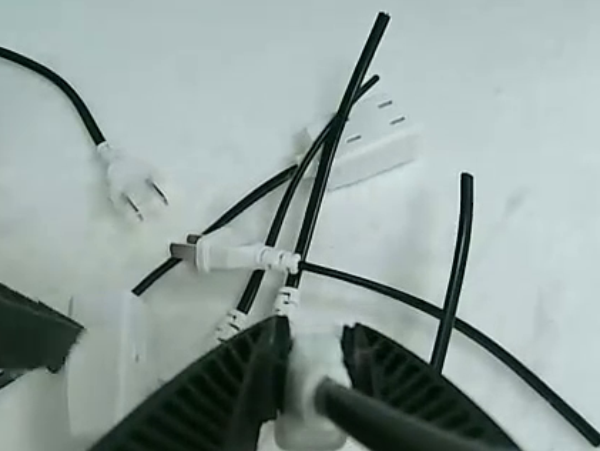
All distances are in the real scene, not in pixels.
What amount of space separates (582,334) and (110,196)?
21.3 cm

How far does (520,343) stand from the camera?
24.1cm

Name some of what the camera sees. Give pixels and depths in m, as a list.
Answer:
- white outlet block (365, 142): 0.280 m
- loose plug (131, 187): 0.289 m
- white two-prong plug (304, 398): 0.117 m

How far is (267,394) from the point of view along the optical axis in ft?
0.39

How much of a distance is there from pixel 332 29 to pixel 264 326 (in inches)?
10.67

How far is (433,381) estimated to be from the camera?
109 millimetres

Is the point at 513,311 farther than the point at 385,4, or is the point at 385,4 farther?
the point at 385,4

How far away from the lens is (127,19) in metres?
0.38

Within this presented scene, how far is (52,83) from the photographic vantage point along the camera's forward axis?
0.35 meters

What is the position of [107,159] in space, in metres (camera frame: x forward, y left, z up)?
(0.309, 0.089, 0.031)

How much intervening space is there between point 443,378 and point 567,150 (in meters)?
0.22

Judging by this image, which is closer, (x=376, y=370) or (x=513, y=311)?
(x=376, y=370)

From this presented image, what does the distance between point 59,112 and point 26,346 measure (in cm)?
21.1

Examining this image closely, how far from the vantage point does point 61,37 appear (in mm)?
377

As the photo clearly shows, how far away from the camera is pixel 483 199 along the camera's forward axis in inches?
11.18

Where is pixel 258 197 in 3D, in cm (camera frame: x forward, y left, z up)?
(28.9, 1.8, 1.2)

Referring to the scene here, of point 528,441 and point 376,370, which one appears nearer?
point 376,370

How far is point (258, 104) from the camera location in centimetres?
33.2
